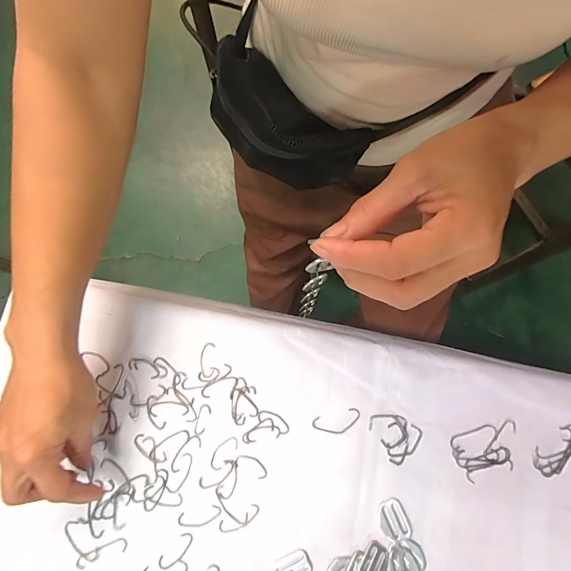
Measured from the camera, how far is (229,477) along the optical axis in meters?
0.330

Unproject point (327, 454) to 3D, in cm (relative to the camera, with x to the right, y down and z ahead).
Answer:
(3.9, 15.8, 33.3)

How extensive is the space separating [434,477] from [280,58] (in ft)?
1.405

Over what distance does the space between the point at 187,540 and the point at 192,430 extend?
9.2cm

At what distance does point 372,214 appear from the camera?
0.188 m

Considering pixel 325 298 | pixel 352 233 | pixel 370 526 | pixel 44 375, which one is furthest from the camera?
pixel 325 298

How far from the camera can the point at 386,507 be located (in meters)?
0.323

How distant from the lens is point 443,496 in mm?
327

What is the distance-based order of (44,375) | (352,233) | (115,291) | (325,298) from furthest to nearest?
(325,298), (115,291), (44,375), (352,233)

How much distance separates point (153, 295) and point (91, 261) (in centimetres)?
9.0

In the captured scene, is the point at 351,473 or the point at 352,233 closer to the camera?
the point at 352,233

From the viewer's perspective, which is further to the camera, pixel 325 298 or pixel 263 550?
pixel 325 298

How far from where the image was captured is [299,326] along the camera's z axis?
1.189ft

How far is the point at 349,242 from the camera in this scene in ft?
0.579

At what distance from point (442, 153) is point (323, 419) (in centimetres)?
25.4

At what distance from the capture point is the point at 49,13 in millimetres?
213

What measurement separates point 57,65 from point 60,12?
3.0 centimetres

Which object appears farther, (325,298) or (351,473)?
(325,298)

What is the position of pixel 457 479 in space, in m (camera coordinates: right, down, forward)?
(0.159, 0.179, 0.330)

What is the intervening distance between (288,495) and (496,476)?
0.629 ft

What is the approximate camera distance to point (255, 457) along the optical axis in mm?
336

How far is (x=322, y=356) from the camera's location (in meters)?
0.354

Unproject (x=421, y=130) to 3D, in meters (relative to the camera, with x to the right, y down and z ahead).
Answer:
(0.139, -0.158, 0.365)
